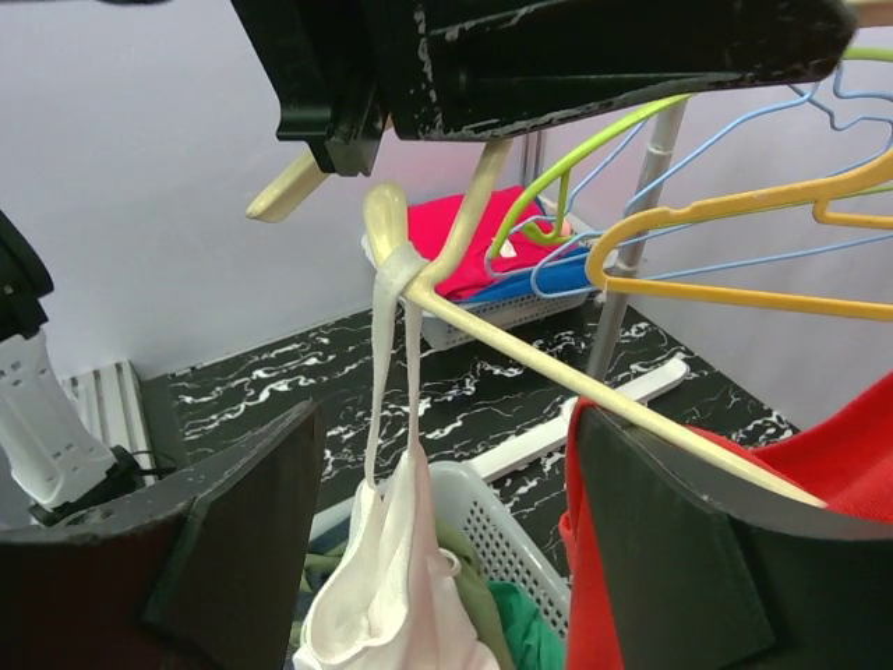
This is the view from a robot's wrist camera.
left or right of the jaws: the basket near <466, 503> right
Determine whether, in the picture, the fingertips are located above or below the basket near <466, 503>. above
